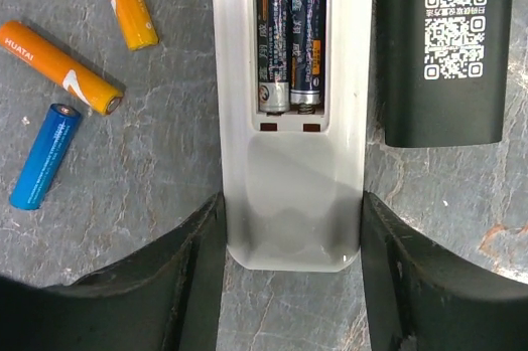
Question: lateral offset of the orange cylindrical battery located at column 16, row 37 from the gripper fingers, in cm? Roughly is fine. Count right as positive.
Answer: -9

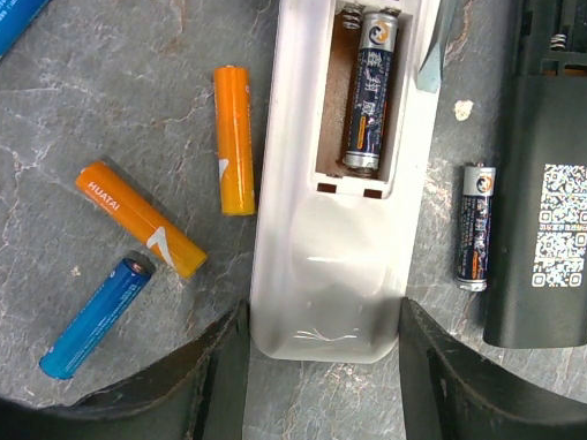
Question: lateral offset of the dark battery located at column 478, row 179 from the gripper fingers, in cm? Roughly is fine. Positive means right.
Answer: 5

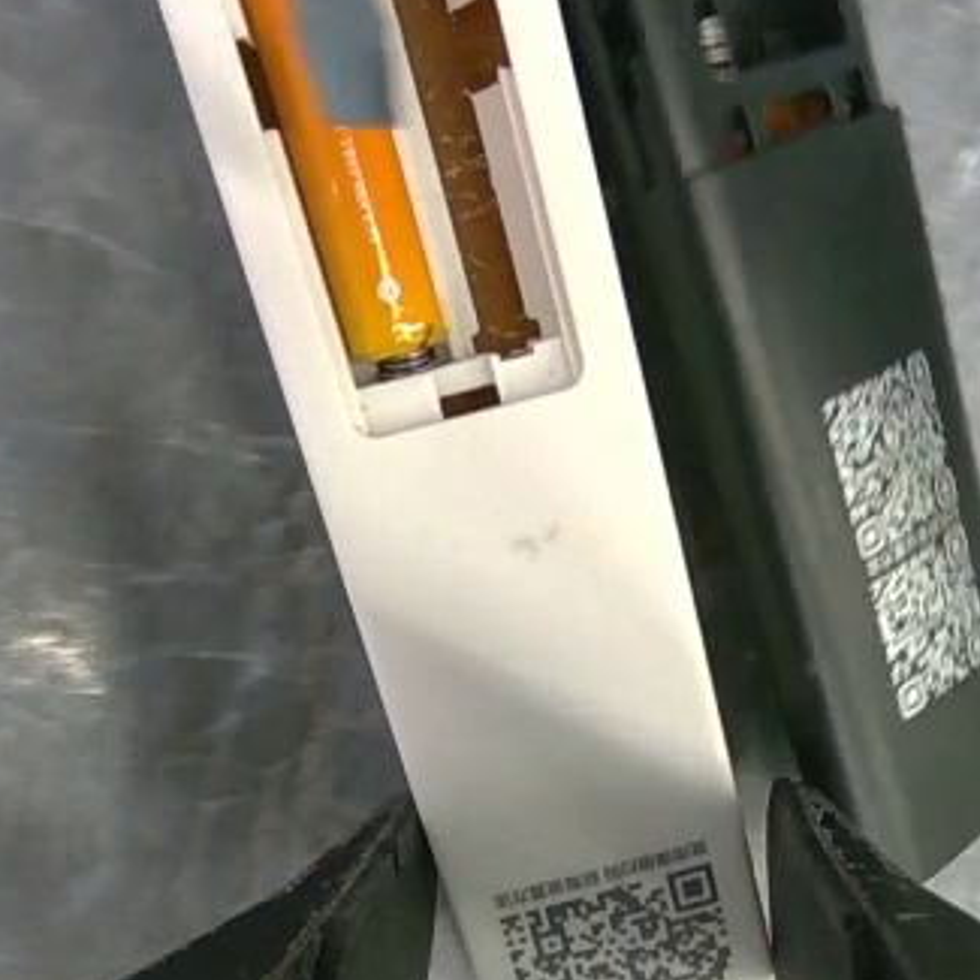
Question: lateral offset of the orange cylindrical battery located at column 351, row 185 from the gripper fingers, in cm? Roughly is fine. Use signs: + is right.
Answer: -2

